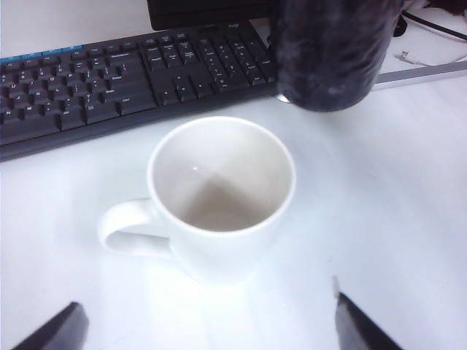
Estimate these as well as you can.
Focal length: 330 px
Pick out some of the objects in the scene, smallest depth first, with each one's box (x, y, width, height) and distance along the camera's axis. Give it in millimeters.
- white mug: [98, 117, 198, 167], 266 mm
- black keyboard: [0, 22, 276, 138], 345 mm
- white cable: [394, 51, 73, 15], 448 mm

